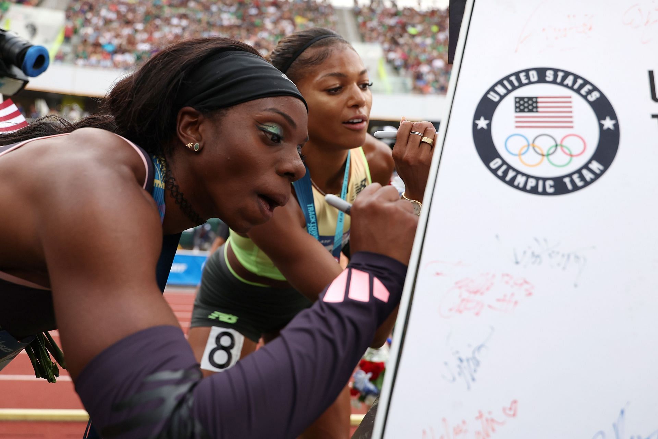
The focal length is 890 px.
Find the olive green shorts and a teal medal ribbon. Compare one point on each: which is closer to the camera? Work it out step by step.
Olive green shorts: pixel (243, 302), depth ~ 175.2 cm
Teal medal ribbon: pixel (311, 207), depth ~ 155.5 cm
Compare the depths: 155.5 < 175.2
Closer to the camera: teal medal ribbon
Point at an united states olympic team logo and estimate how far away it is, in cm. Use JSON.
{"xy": [545, 131], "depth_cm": 104.8}
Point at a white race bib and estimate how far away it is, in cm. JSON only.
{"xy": [222, 349], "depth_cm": 169.3}
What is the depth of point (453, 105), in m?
1.061
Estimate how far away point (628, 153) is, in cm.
103.5
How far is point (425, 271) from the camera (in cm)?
102.1
